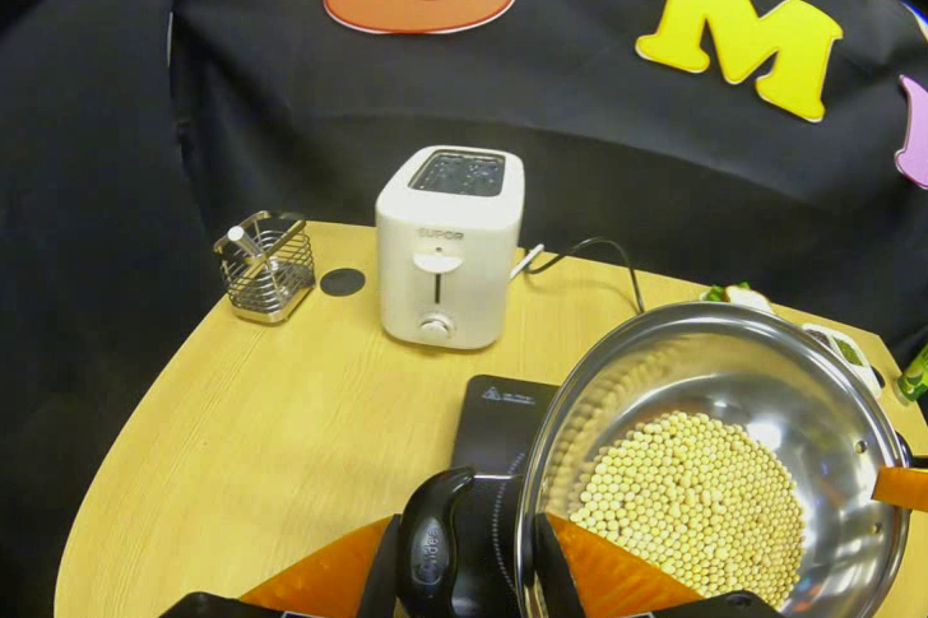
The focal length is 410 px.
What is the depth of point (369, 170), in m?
0.52
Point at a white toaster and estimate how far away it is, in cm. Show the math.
Pixel: (454, 193)
Edge pixels: (377, 236), (513, 254)
Size in pixels = sqrt((513 - 377)^2 + (254 - 236)^2) = 137 px
Real size ≈ 10.9 cm
Depth = focal length * real size / size in pixels = 410 * 10.9 / 137 = 32.6 cm
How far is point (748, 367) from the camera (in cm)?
23.6
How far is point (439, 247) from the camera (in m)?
0.30
